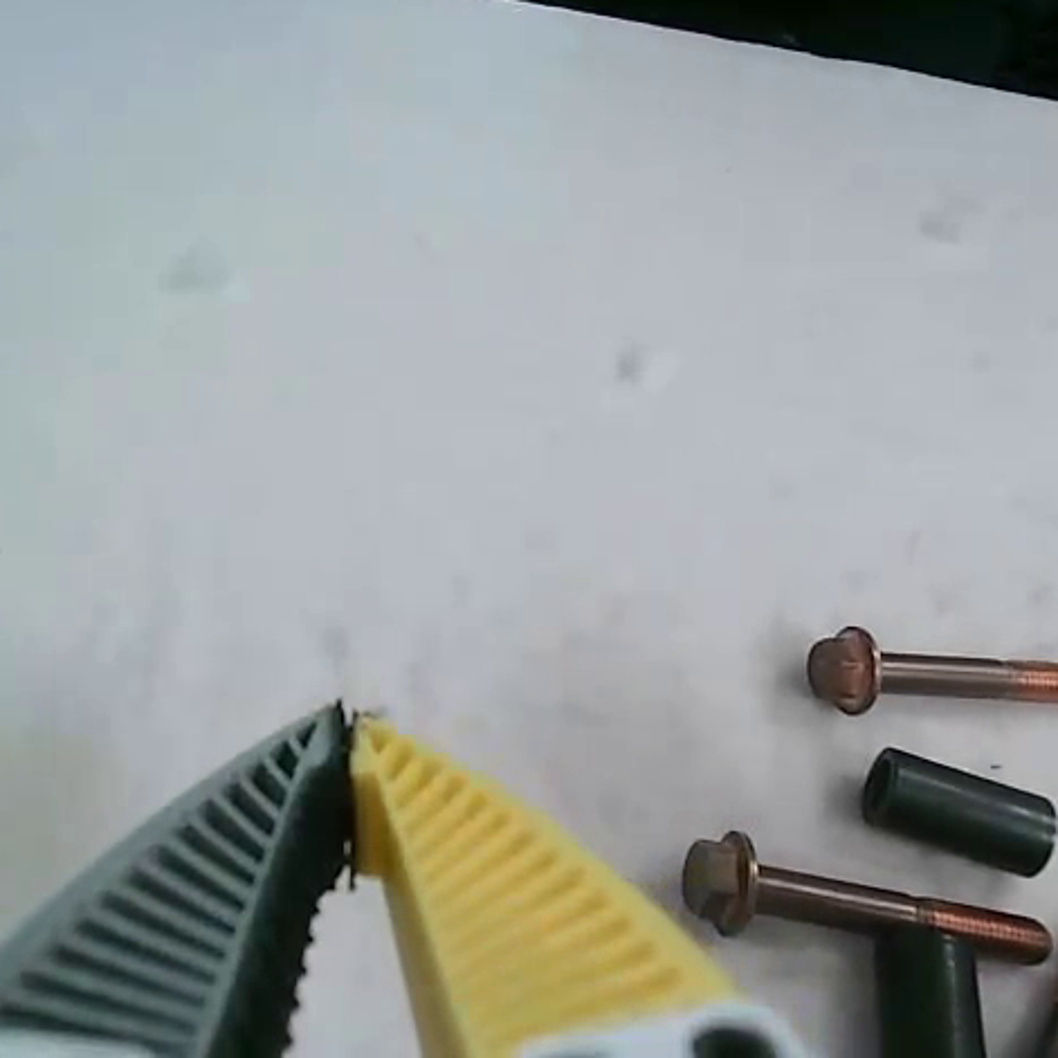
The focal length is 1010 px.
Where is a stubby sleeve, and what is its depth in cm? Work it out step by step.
Pixel: (960, 809)
Opposite edges: (948, 850), (973, 773)
Span in pixels = √((973 - 948)² + (850 - 773)²) = 81 px
True span ≈ 1.8 cm
Depth = focal length · true span / span in pixels = 1010 · 1.8 / 81 = 22.4 cm
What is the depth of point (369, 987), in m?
0.205
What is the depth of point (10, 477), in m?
0.278
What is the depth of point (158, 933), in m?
0.088
